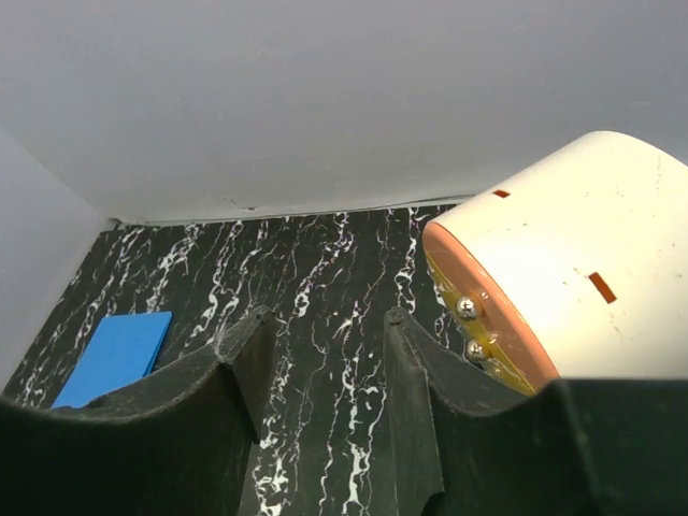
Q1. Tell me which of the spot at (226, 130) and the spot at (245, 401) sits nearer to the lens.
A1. That would be the spot at (245, 401).

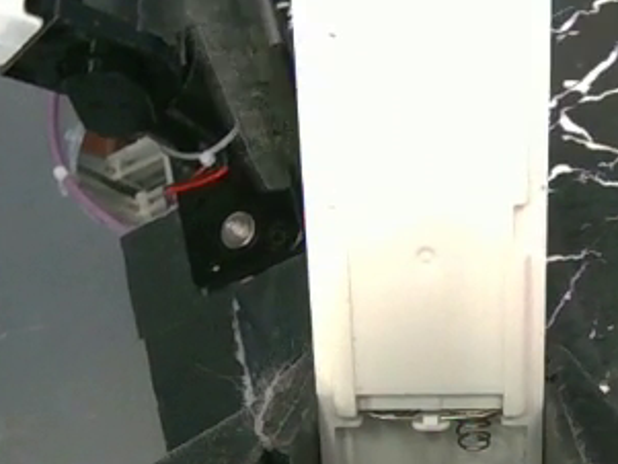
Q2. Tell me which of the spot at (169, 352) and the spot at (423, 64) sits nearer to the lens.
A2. That would be the spot at (423, 64).

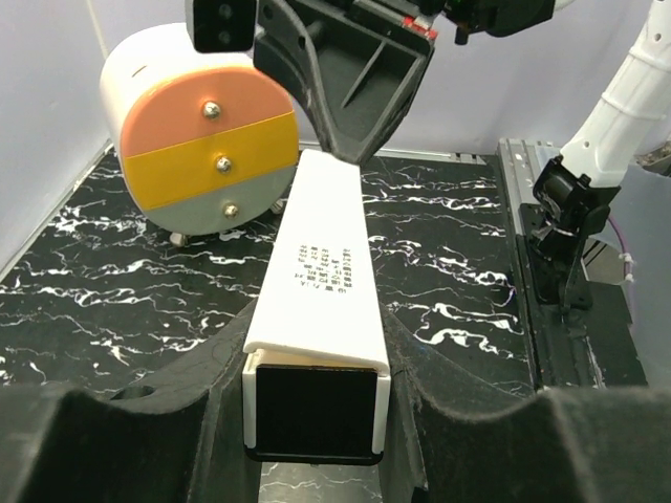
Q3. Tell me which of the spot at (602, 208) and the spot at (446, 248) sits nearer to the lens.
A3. That would be the spot at (602, 208).

